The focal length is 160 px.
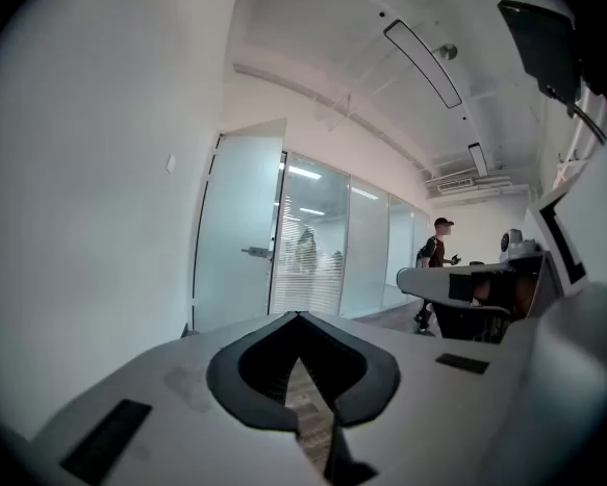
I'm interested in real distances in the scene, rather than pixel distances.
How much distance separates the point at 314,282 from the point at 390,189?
249.6cm

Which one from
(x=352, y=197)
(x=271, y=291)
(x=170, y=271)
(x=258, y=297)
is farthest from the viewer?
(x=352, y=197)

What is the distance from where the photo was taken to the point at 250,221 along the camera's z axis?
1300 millimetres

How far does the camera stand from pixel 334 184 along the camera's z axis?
230.3 centimetres

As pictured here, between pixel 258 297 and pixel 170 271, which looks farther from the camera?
pixel 258 297

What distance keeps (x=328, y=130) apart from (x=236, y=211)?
6.839 feet

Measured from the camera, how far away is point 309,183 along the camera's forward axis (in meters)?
2.10

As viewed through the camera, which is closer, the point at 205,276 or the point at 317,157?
the point at 205,276

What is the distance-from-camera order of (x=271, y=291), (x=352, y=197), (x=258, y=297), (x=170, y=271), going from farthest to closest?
1. (x=352, y=197)
2. (x=271, y=291)
3. (x=258, y=297)
4. (x=170, y=271)

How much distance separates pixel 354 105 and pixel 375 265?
2795mm

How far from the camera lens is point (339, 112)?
7.482 feet

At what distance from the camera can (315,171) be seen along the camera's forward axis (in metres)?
2.15

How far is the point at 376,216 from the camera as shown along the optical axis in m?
2.74

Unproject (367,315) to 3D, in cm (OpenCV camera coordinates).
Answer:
(114.5, 131.4, 261.1)

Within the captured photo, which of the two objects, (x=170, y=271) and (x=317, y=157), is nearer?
(x=170, y=271)

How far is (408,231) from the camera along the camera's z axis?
10.816ft

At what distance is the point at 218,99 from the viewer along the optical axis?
3.573ft

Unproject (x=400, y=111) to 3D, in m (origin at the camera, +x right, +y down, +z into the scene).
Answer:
(1.706, -2.228, 1.968)

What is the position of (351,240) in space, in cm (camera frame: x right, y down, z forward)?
(76.2, -3.0, 245.0)

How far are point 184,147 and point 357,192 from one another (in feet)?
8.06

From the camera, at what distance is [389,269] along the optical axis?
2.94 m

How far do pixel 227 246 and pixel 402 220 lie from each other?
3.46 meters

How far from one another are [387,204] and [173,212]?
335.7 centimetres
